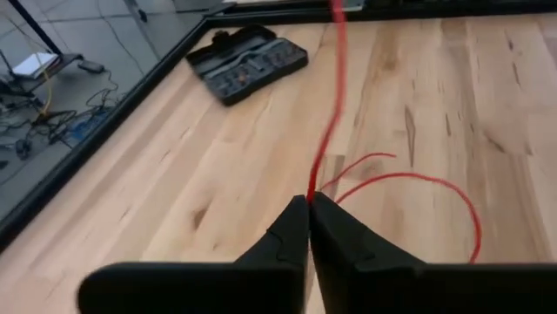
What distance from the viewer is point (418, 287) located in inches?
1.51

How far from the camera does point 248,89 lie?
42.7 centimetres

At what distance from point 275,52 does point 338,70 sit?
109 mm

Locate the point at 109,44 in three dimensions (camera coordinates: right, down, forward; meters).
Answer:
(-1.736, -1.167, 2.824)

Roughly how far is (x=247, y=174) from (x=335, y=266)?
0.27 metres

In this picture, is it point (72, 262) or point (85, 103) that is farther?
point (85, 103)

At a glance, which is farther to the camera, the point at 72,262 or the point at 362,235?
the point at 72,262

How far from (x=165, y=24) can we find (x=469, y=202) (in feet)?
10.39

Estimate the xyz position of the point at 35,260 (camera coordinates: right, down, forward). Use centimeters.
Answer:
(-27.5, 11.2, 31.2)

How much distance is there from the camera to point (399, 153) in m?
0.31

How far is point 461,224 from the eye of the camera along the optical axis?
0.25 meters

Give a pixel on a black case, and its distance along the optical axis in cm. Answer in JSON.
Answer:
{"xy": [248, 61], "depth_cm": 46.1}

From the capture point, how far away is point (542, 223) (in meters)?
0.23

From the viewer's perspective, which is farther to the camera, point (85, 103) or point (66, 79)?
point (66, 79)

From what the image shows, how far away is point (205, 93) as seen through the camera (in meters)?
0.46

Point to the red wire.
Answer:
[328, 131]

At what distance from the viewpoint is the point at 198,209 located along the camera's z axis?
31.3 cm

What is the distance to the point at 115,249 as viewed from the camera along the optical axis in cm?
30.1

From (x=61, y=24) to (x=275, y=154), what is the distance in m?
4.52
